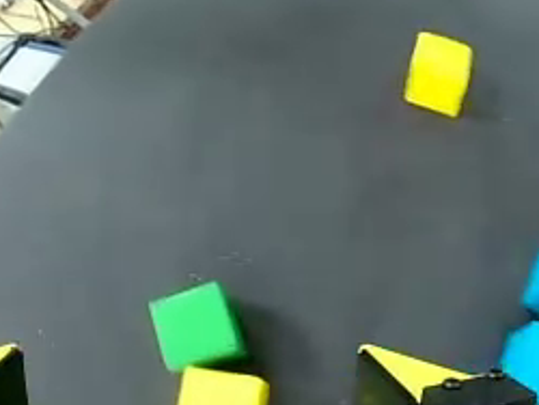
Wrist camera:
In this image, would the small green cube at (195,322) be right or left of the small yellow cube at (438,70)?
left
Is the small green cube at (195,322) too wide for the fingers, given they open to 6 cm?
Nope.
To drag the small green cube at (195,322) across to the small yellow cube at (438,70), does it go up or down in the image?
up
